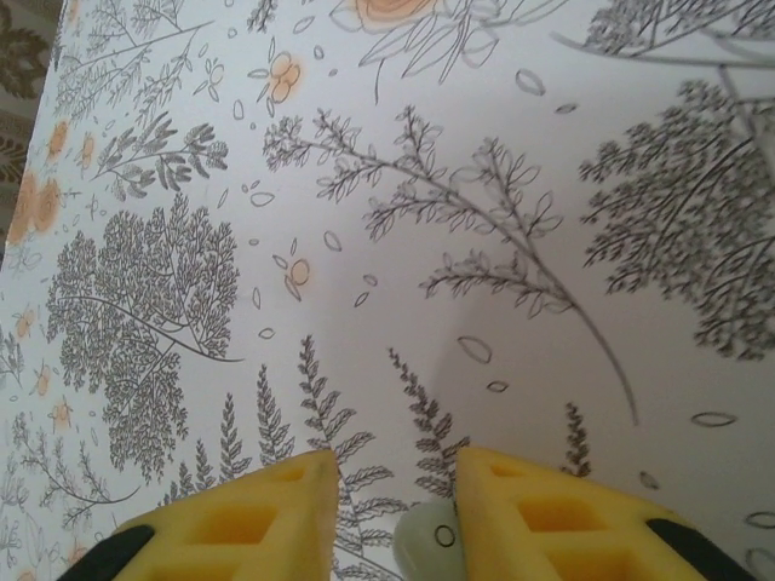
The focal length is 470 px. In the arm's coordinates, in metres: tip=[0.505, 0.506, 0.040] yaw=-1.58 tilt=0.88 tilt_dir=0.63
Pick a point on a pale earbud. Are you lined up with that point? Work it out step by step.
Pale earbud: at (424, 547)
Where the gripper would land, going straight down: (434, 462)
Gap right in the image ~ 0.001 m
Gap up in the image ~ -0.016 m
Image right, in the arm's axes = (cos(yaw), sin(yaw)) = (cos(-1.58), sin(-1.58)) = (-0.009, -1.000)
Image up, in the arm's axes = (-sin(yaw), cos(yaw)) = (1.000, -0.009)
Move = gap right * image right + gap up * image up = 0.001 * (-0.009, -1.000) + (-0.016) * (1.000, -0.009) = (-0.016, -0.001) m
New position = tip + move = (0.505, 0.506) + (-0.016, -0.001) = (0.489, 0.505) m
Distance to move = sqrt((-0.016)**2 + (-0.001)**2) = 0.016 m
Lined up (within 0.02 m)? 0.016 < 0.02, so yes
